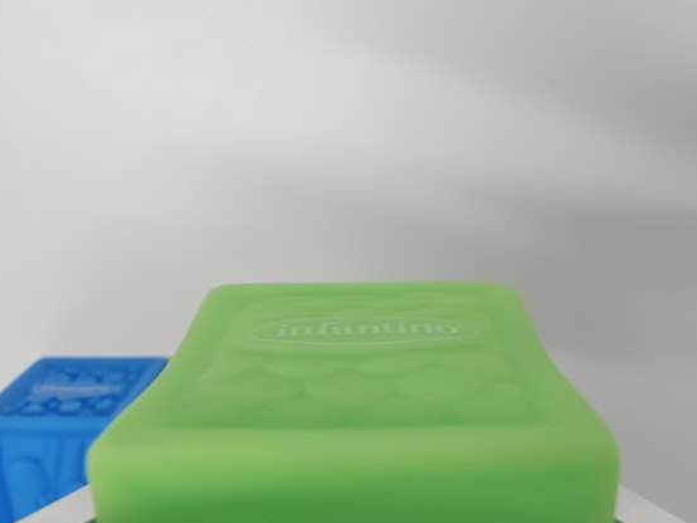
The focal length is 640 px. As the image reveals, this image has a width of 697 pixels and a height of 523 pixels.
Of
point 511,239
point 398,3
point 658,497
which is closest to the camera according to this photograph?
point 398,3

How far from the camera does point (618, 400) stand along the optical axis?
0.885 ft

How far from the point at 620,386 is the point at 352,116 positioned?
0.160 metres

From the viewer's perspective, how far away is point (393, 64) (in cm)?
23.8

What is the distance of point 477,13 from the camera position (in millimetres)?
232

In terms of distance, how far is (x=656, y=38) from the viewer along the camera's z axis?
0.231 meters

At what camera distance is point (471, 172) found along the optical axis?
0.247 m

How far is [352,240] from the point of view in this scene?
0.840 feet

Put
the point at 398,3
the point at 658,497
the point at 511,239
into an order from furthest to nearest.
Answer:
1. the point at 658,497
2. the point at 511,239
3. the point at 398,3

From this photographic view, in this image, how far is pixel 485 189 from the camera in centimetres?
24.8

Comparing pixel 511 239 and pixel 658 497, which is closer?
pixel 511 239

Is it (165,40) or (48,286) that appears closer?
(165,40)

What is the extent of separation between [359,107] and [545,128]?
0.071 metres

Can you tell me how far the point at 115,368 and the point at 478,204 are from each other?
16.2 cm

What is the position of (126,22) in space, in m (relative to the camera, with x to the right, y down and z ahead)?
(-0.080, -0.087, 0.238)

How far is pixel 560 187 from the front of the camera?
24.7 cm

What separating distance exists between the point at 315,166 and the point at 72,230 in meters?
0.100

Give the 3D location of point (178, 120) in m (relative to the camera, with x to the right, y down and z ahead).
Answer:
(-0.064, -0.054, 0.246)

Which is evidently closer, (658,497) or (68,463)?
(68,463)

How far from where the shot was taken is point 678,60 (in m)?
0.233

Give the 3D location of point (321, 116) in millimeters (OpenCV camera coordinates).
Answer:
(-10, -55, 244)

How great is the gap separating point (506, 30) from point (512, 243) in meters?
0.080

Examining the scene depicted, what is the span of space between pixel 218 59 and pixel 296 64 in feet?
0.094
